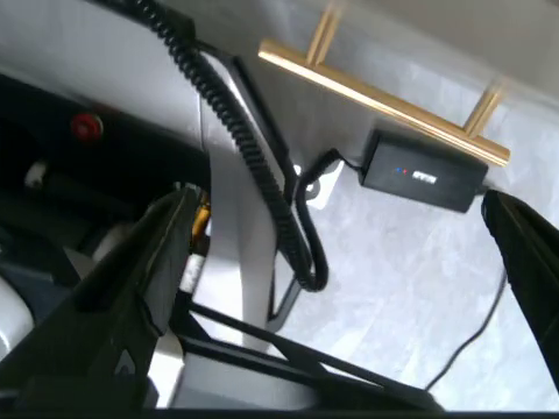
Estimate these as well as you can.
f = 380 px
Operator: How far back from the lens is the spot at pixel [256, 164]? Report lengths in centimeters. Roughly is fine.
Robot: Approx. 42 centimeters
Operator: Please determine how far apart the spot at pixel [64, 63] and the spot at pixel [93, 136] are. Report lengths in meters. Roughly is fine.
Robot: Approx. 0.08 meters
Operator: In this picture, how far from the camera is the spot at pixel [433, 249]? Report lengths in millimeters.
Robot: Approx. 715 millimeters
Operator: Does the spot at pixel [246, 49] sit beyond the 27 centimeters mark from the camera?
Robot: Yes
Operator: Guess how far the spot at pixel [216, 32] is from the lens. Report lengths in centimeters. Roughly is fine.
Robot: Approx. 59 centimeters
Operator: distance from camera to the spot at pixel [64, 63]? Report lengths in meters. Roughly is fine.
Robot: Approx. 0.41 meters
